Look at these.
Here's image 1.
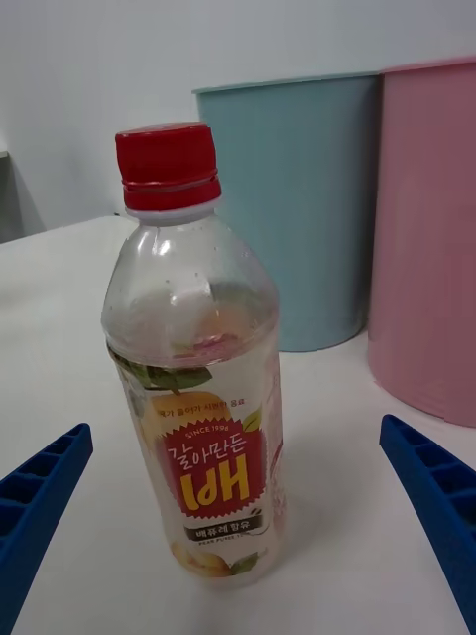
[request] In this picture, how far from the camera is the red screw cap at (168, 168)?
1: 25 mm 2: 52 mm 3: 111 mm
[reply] 3: 111 mm
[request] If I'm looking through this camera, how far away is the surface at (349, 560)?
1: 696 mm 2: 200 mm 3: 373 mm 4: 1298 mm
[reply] 2: 200 mm
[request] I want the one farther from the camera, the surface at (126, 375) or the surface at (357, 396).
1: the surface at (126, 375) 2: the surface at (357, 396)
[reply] 2: the surface at (357, 396)
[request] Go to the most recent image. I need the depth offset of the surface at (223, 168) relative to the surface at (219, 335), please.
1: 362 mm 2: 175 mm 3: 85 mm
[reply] 2: 175 mm
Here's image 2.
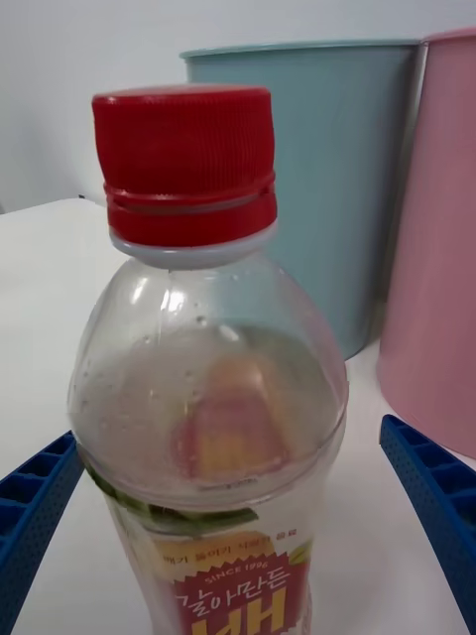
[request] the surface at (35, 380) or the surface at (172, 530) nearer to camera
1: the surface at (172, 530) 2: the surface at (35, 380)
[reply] 1: the surface at (172, 530)
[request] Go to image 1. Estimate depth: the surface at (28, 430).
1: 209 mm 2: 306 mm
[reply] 2: 306 mm
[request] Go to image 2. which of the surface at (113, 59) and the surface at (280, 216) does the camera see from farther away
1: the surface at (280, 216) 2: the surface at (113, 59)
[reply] 2: the surface at (113, 59)
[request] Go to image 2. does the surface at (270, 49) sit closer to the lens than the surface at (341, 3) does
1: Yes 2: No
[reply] 1: Yes
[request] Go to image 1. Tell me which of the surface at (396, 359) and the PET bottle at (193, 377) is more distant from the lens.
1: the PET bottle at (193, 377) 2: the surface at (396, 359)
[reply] 2: the surface at (396, 359)
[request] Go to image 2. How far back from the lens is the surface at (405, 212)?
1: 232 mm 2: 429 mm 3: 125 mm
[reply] 1: 232 mm
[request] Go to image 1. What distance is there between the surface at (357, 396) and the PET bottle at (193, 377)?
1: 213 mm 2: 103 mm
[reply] 1: 213 mm
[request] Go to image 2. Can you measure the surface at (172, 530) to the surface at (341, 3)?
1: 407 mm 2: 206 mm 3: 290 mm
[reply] 1: 407 mm
